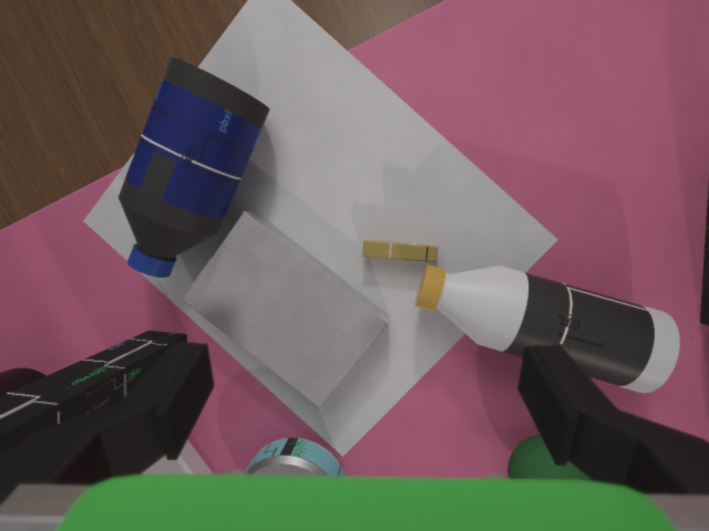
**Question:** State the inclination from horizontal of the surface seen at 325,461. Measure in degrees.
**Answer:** 90

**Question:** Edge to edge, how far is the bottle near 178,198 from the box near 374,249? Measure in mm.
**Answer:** 98

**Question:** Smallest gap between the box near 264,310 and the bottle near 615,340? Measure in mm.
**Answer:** 23

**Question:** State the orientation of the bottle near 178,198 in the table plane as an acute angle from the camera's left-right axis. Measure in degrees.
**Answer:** 64

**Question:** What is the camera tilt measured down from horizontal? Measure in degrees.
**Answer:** 81

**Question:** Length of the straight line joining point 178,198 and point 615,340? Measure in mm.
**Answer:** 284

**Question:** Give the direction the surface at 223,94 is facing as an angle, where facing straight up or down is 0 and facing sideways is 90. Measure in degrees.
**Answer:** 31

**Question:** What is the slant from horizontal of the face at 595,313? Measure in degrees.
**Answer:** 37

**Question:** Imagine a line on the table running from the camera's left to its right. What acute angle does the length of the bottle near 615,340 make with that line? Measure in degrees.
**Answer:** 15

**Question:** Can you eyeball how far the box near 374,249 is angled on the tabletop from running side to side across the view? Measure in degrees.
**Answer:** 4

